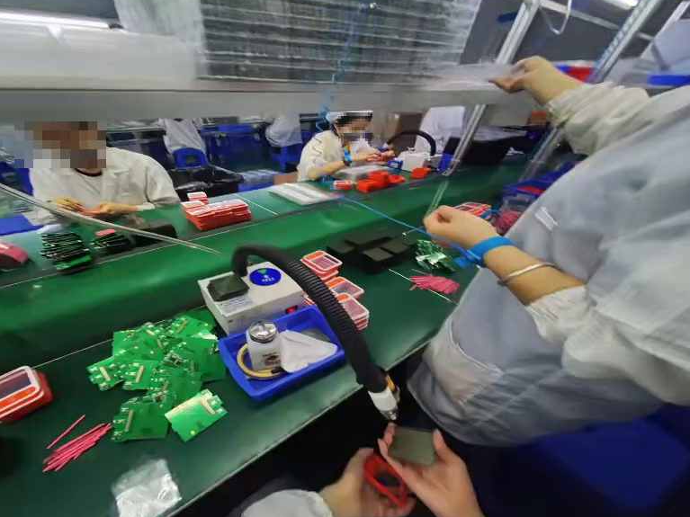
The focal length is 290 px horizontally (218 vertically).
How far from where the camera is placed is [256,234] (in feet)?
5.710

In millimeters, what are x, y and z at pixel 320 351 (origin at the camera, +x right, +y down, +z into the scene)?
(-46, 226, 513)

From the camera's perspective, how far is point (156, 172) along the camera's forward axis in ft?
3.290

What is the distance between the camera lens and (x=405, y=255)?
30.72 inches

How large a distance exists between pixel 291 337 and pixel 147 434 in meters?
0.270

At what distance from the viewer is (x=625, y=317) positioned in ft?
0.842

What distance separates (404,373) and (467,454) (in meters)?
0.352

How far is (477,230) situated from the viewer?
40.2 cm

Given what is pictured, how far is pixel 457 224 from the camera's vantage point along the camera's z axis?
412 millimetres

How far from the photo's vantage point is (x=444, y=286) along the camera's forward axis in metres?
0.749

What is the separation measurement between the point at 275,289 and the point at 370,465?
1.304ft

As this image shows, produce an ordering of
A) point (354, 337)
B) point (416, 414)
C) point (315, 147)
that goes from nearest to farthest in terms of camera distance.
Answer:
point (354, 337) → point (416, 414) → point (315, 147)

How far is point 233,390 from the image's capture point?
42.1 cm

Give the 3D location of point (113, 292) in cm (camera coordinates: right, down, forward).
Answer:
(-58.5, 11.2, 63.4)

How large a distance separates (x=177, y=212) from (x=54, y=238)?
0.464 m

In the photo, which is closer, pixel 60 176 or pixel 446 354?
pixel 446 354

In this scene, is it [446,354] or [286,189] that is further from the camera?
[286,189]

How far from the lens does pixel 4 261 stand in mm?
607

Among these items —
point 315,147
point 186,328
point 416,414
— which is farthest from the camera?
point 315,147

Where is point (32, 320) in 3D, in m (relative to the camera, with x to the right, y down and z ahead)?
(-0.745, 0.196, 0.561)

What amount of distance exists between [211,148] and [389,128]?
2.552 metres

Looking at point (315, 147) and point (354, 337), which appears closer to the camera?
point (354, 337)

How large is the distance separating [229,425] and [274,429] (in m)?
0.066
